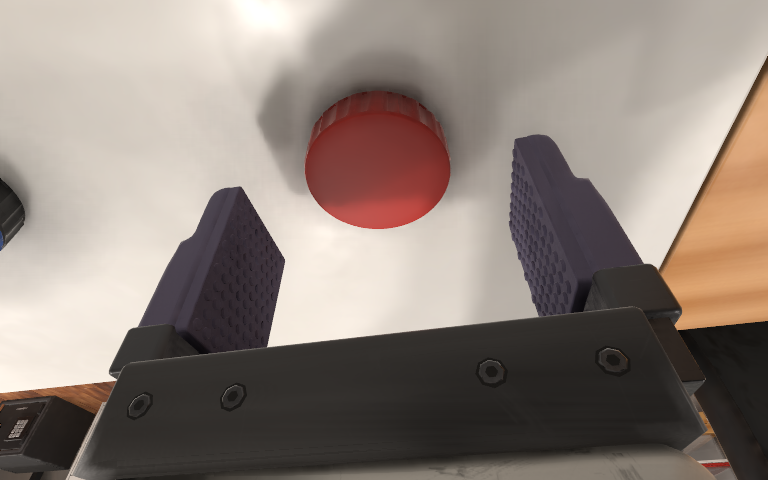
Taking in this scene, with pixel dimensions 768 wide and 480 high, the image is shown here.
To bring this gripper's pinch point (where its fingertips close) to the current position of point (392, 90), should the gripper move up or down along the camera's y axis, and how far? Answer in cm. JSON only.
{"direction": "up", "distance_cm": 4.1}

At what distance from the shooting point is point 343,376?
0.065 m

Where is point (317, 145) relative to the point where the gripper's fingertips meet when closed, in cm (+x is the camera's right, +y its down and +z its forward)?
(-2.2, -2.1, 0.1)

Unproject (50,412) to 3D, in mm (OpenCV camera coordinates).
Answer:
(-1813, 938, 2108)

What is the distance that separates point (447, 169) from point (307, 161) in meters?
0.050

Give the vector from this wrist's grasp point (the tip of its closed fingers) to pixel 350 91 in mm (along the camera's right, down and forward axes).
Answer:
(-11, -40, 3)

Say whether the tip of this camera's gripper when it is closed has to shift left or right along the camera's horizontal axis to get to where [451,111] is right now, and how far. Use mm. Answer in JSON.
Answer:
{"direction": "right", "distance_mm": 25}

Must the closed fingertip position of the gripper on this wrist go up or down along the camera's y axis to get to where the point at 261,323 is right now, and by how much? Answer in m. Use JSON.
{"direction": "down", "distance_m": 0.037}

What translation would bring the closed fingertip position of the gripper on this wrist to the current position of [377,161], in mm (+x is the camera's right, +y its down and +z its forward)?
(-2, -17, 6)

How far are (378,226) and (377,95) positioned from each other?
53 mm

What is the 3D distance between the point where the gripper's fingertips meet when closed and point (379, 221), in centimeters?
2.8

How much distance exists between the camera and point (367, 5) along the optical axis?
0.376 feet

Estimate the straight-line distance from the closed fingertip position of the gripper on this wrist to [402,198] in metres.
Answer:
0.021

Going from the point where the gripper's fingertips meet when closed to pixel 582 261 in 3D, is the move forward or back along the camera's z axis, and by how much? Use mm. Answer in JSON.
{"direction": "back", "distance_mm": 52}

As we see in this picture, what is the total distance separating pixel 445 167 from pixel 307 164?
0.162 feet

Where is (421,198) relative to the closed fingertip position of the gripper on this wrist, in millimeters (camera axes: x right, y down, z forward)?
(15, -5, 19)

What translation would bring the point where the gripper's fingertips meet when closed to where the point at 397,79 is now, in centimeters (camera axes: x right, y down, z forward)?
(0.5, -4.3, 0.0)

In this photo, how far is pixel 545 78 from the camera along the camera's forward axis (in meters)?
0.132

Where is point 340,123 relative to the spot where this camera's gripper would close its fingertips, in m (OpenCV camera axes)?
(-0.014, -0.027, -0.005)

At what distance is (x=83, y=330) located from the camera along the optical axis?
0.808 ft
